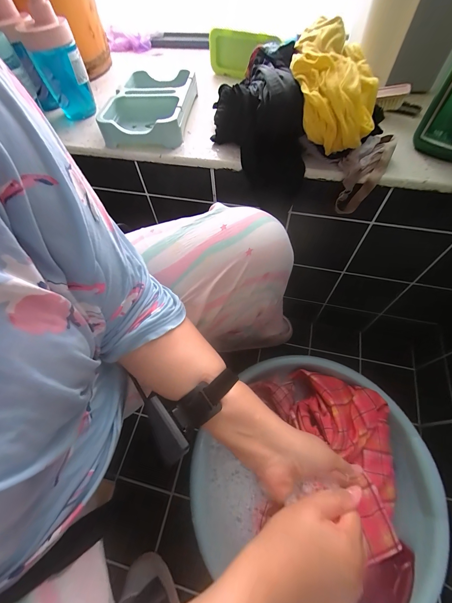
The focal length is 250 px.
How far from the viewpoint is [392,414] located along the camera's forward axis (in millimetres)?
513

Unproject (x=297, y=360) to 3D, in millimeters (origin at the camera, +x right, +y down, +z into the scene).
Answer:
(164, 136, 584)

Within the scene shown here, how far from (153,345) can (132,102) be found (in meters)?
0.484

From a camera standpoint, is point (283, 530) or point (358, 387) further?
point (358, 387)

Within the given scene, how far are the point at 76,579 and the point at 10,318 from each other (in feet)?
1.001

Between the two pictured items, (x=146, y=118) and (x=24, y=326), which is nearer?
(x=24, y=326)

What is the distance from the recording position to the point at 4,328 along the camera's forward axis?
146mm

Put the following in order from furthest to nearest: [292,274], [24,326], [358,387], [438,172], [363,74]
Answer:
[292,274], [358,387], [438,172], [363,74], [24,326]

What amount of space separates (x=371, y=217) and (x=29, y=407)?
1.725ft

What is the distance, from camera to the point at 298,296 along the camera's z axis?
0.705m

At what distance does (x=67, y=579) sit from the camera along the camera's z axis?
259 mm

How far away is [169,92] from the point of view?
0.476m

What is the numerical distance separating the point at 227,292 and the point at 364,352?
2.142 ft

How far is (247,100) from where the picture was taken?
15.08 inches

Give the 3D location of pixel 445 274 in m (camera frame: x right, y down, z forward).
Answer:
(0.445, -0.055, 0.514)

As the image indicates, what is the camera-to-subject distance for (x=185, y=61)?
68.2 centimetres

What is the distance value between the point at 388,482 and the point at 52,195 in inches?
25.70

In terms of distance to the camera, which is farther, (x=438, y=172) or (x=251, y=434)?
(x=438, y=172)

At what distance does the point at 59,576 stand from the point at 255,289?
371 mm

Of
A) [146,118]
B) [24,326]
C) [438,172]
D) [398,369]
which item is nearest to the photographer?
[24,326]

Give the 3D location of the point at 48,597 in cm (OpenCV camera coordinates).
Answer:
(-16.8, 27.9, 24.0)

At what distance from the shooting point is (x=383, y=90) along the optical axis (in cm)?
45.0

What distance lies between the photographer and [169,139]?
0.434 meters
